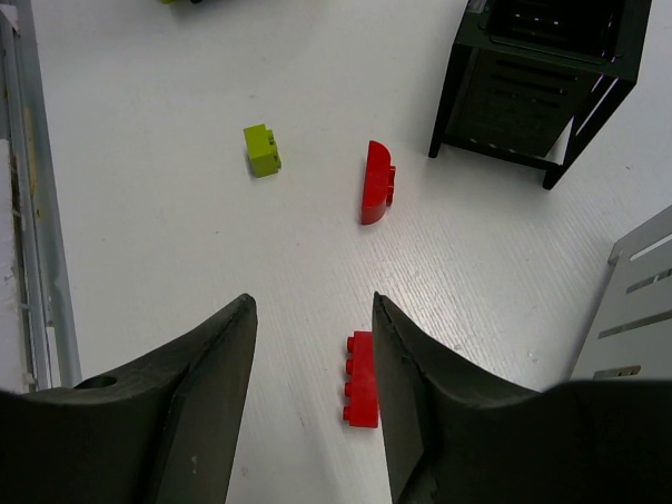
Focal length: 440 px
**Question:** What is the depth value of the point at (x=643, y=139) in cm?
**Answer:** 38.1 cm

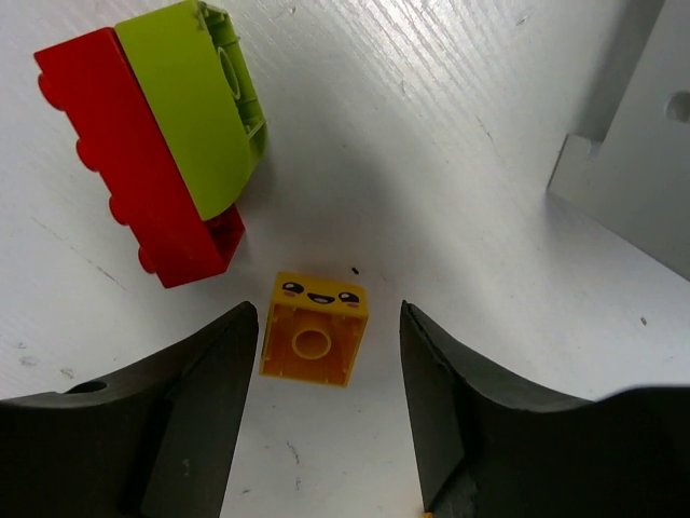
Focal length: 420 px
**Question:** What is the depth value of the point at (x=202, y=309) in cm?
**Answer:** 16.0 cm

